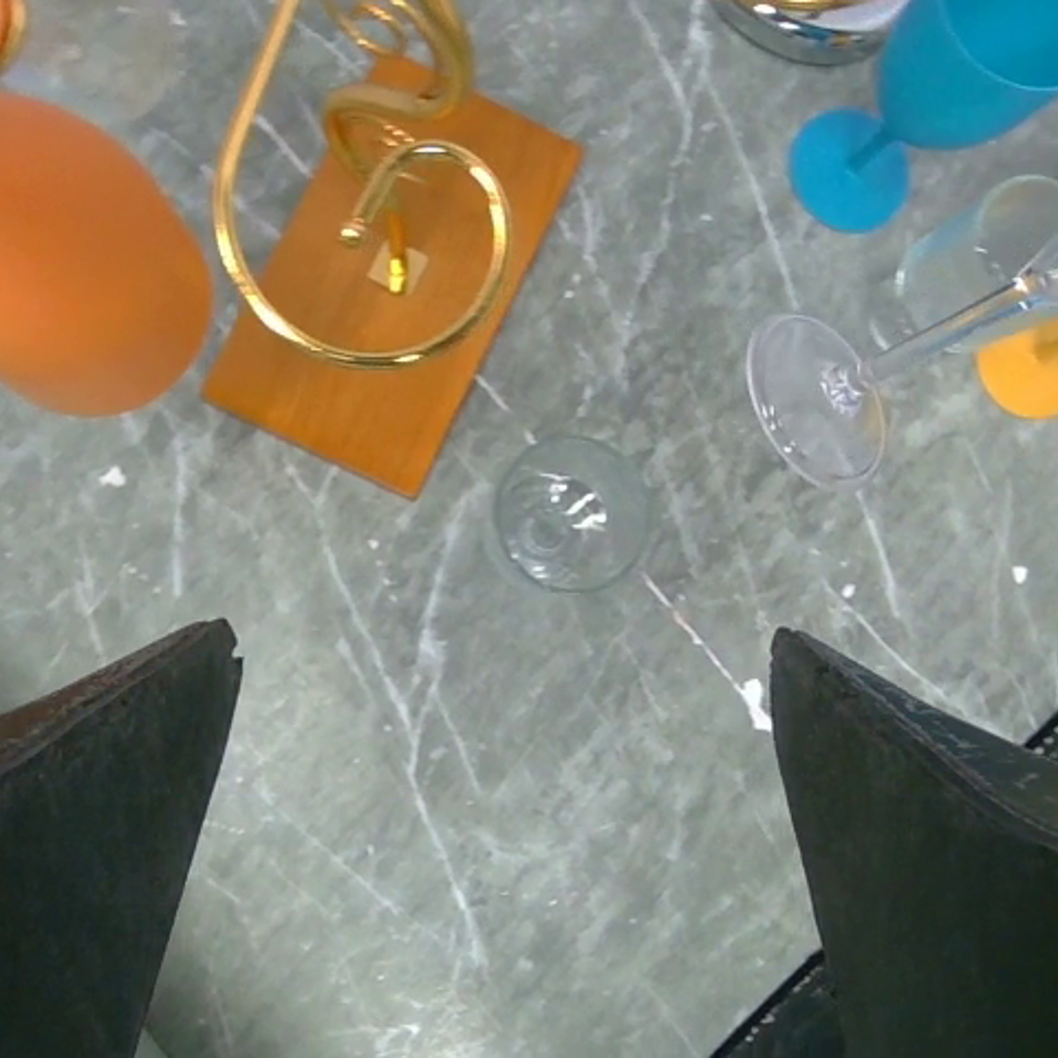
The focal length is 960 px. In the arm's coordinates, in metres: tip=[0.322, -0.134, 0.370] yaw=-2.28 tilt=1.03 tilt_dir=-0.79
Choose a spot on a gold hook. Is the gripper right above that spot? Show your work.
Gold hook: at (360, 100)
Where the gripper would land: (436, 660)
Error right in the image ≈ -0.036 m
Error up in the image ≈ 0.196 m
Image right, in the arm's axes = (cos(yaw), sin(yaw)) = (cos(-2.28), sin(-2.28)) = (-0.651, -0.759)
Image up, in the arm's axes = (-sin(yaw), cos(yaw)) = (0.759, -0.651)
Move = error right * image right + error up * image up = -0.036 * (-0.651, -0.759) + 0.196 * (0.759, -0.651) = (0.172, -0.100) m
Target = tip + move = (0.322, -0.134) + (0.172, -0.100) = (0.494, -0.234) m
Distance to move = sqrt(0.172^2 + (-0.100)^2) = 0.199 m
Lined up (within 0.02 m)? 0.199 >= 0.02, so no
